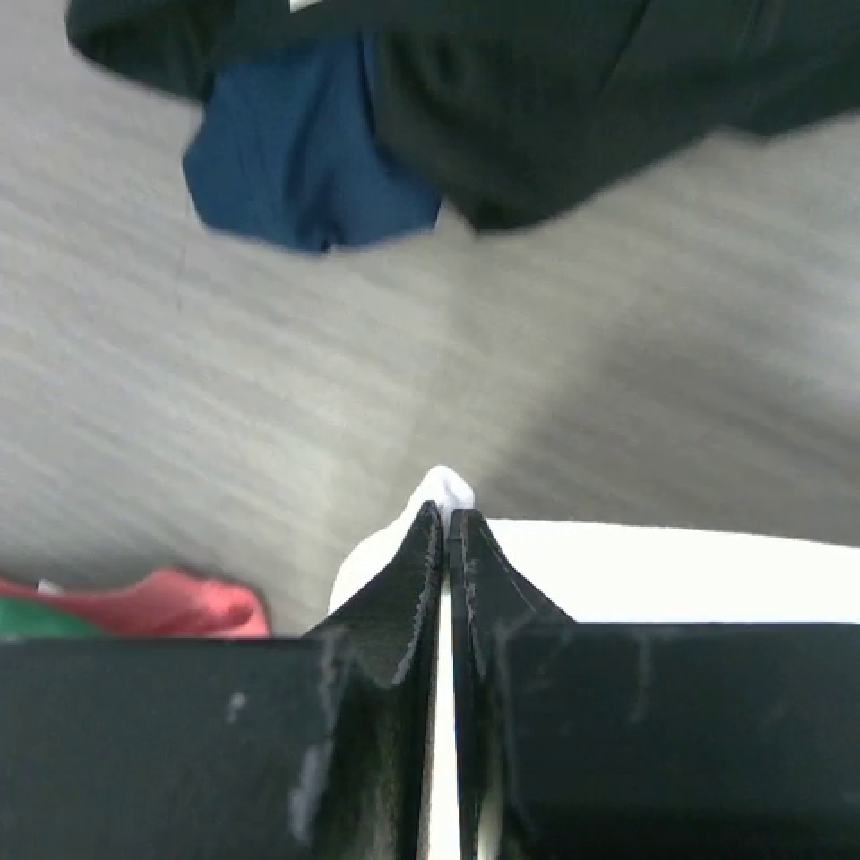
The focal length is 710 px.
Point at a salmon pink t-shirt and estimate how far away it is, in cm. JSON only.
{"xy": [160, 599], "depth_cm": 30.0}
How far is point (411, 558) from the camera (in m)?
0.11
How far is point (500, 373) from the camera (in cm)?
24.3
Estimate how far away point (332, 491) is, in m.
0.27
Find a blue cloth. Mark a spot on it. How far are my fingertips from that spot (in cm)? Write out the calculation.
Where the fingertips would meet: pixel (451, 520), depth ≈ 14.9 cm
Blue cloth: pixel (303, 181), depth ≈ 20.3 cm
Forward = object depth - fingertip depth = 20.3 - 14.9 = 5.4 cm
Right of the fingertips ≈ -4.4 cm
Down from the fingertips ≈ -9.1 cm
Distance = sqrt(forward^2 + right^2 + down^2) = sqrt(5.4^2 + (-4.4)^2 + (-9.1)^2) = 11.5 cm
